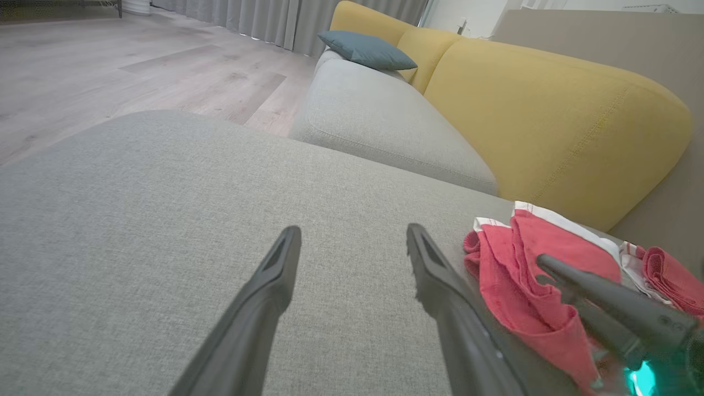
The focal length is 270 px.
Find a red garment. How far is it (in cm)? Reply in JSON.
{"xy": [504, 248], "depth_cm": 24.4}
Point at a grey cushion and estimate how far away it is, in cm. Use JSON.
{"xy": [367, 117], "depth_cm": 68.6}
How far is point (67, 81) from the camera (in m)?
1.067
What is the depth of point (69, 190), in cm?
22.1
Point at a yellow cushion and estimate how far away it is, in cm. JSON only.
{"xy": [575, 128], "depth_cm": 59.3}
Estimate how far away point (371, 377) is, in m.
0.177
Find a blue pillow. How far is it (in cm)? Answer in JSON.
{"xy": [363, 48], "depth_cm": 153.2}
